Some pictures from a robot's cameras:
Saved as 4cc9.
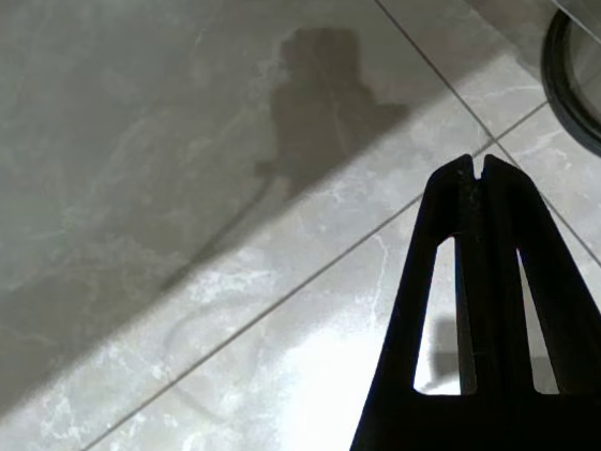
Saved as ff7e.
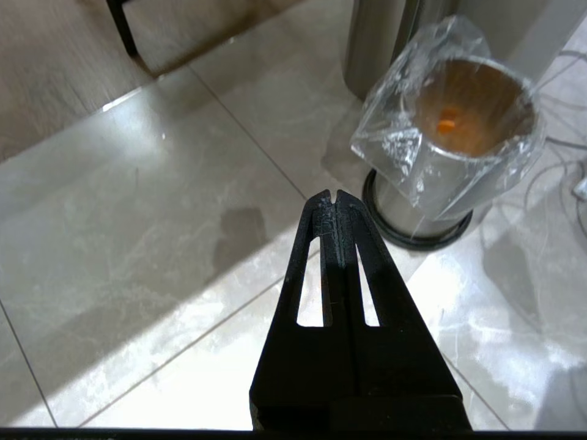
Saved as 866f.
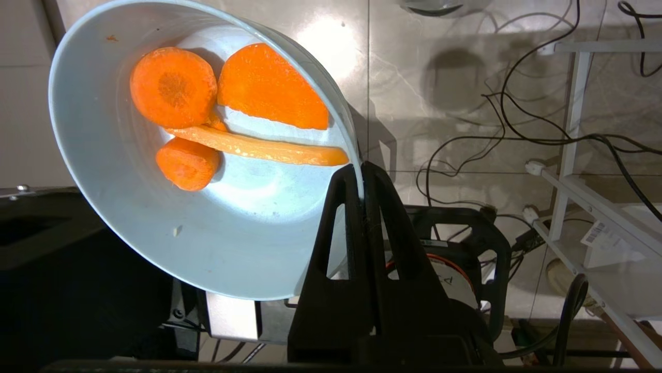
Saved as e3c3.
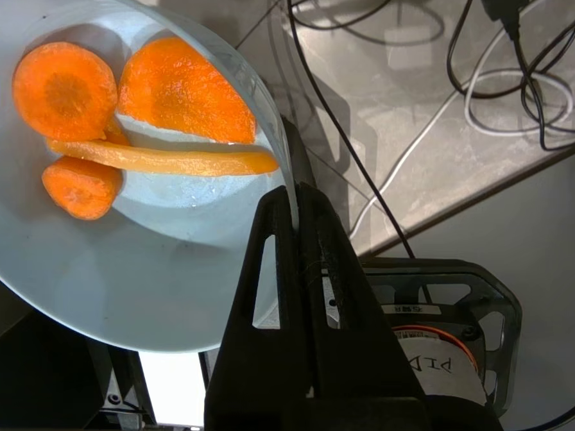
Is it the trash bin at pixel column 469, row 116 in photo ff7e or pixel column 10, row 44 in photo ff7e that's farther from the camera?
pixel column 10, row 44 in photo ff7e
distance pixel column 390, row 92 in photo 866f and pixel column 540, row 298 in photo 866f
0.960 m
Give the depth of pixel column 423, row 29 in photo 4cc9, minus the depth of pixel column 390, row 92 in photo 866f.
-0.221 m
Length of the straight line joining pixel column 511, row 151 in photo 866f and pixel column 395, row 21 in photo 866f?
0.536 m
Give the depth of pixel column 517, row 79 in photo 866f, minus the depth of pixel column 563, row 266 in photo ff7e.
0.156 m
